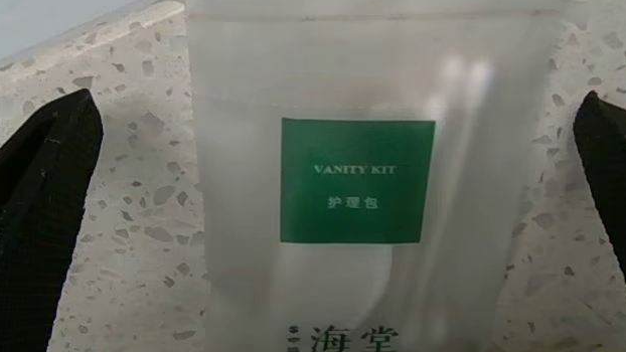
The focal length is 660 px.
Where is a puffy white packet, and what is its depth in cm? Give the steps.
Position in the image: (368, 78)
Endpoints: (199, 174), (526, 178)
Apparent span = sqrt((526 - 199)^2 + (178 - 174)^2) = 327 px
Physical span ≈ 6.8 cm
Distance from the camera = focal length * physical span / apparent span = 660 * 6.8 / 327 = 13.7 cm
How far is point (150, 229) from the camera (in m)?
0.148
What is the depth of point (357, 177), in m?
0.135
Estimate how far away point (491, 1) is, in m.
0.118
